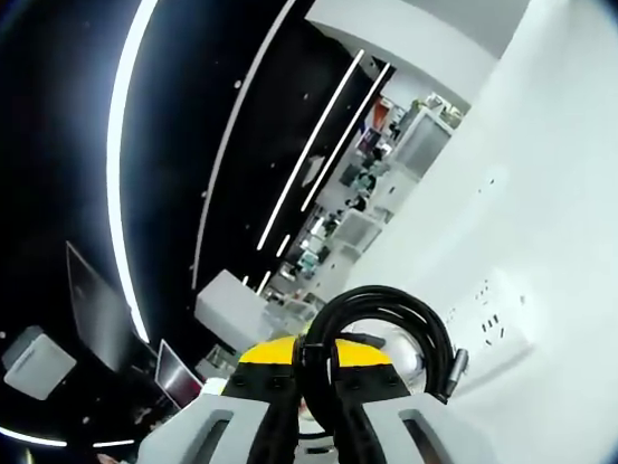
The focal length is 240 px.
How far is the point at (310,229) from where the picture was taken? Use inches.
around 206.3 in
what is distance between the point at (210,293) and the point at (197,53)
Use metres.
around 4.299 m
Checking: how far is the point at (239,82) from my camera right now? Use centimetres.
around 232.5 cm
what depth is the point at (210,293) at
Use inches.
around 177.8 in
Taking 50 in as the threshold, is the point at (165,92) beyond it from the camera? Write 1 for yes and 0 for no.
1
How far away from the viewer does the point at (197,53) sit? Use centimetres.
around 164.0 cm
